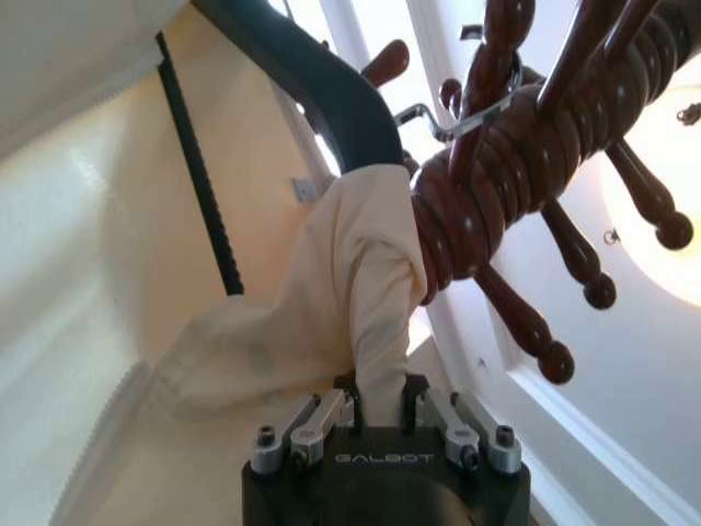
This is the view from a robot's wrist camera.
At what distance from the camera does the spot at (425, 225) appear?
approx. 308 mm
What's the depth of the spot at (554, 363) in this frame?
approx. 315 mm
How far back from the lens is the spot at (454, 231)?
approx. 304 mm
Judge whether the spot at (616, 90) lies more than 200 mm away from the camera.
yep
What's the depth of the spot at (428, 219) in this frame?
approx. 309 mm
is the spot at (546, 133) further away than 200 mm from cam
yep
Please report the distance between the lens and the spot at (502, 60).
approx. 226 mm
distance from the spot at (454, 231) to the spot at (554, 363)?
approx. 128 mm
